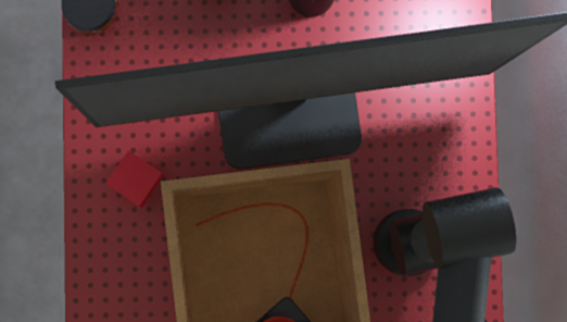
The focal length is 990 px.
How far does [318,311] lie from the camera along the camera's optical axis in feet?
5.120

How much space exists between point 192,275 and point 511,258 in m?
0.552

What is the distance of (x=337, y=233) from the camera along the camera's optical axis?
1490mm

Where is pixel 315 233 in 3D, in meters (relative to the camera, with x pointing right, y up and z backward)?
(0.051, -0.114, -1.571)

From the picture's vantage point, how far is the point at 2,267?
2278mm

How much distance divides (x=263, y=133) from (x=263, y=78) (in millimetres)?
343

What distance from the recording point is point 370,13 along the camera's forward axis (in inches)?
63.43

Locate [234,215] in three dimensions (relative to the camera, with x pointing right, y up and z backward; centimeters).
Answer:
(-7.8, -8.7, -156.5)

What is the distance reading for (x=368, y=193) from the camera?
1.585m

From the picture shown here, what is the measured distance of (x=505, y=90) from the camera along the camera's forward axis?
1731mm

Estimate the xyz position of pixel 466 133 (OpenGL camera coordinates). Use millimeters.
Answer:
(291, 44, -1604)

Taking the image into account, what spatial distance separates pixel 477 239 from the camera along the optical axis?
1.140 m

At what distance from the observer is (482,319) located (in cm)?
119.4

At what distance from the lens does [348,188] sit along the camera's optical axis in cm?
136.2
